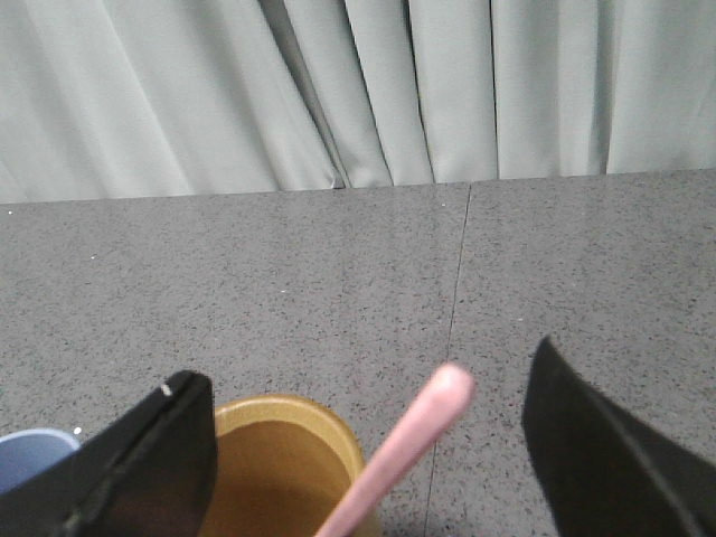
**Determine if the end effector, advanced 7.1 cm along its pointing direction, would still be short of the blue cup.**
yes

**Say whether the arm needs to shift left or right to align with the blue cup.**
left

